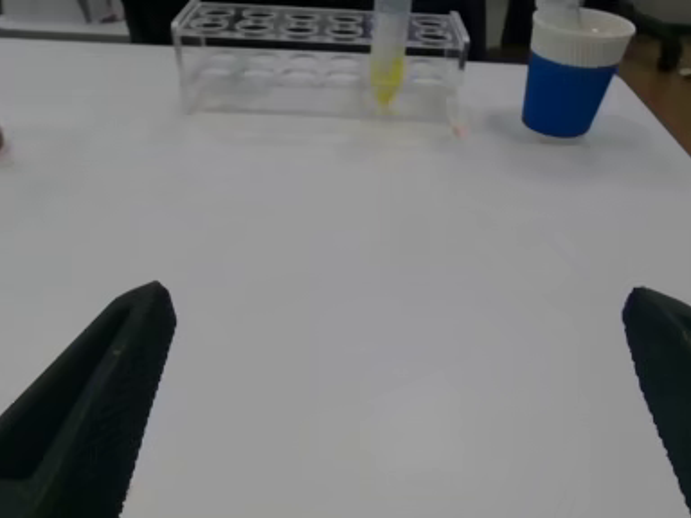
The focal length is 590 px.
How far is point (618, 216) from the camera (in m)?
0.41
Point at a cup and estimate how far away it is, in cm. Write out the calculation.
Location: (578, 45)
Edge pixels: (529, 68), (611, 77)
Size in the image = √((611 − 529)² + (77 − 68)²) = 82 px
Physical size ≈ 6.4 cm
Distance = focal length × physical size ÷ size in the image = 590 × 6.4 ÷ 82 = 46.0 cm
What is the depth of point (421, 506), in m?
0.24
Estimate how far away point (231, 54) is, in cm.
61.4
